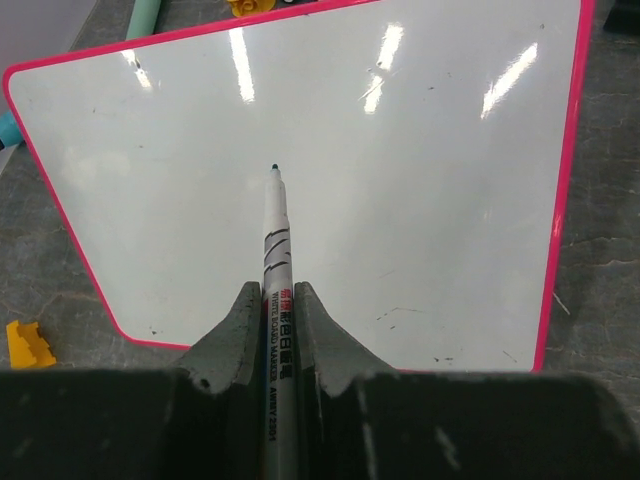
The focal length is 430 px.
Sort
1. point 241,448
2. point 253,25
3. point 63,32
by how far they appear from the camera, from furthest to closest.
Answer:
point 63,32, point 253,25, point 241,448

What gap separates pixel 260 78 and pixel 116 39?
0.486m

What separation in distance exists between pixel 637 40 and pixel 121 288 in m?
0.561

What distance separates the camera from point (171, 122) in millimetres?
316

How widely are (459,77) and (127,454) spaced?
26.8cm

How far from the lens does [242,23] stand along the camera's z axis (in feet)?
0.878

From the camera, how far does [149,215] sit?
0.369 m

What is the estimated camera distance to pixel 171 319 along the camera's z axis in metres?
0.434

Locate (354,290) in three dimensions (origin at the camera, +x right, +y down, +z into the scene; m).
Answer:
(0.027, 0.041, 0.353)

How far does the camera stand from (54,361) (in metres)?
0.510

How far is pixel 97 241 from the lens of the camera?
403mm

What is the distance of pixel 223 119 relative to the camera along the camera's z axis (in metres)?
0.305

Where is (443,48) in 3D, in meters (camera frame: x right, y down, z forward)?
(0.069, -0.108, 0.250)

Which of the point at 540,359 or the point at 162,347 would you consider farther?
the point at 162,347

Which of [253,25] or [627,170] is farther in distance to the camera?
[627,170]

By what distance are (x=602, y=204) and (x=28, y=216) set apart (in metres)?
0.699

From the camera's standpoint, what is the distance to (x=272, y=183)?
0.174 meters

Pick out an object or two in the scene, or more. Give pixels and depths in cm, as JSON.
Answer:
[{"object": "white marker", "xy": [275, 235], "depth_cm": 15.1}]
